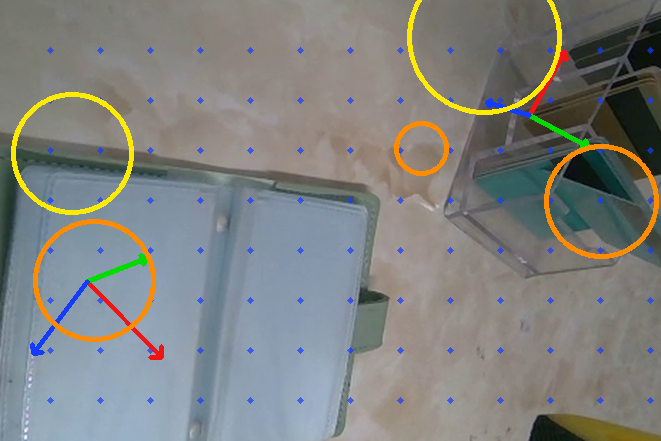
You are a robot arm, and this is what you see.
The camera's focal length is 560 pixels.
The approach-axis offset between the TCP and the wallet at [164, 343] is seventy-three millimetres.
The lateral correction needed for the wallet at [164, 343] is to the left.
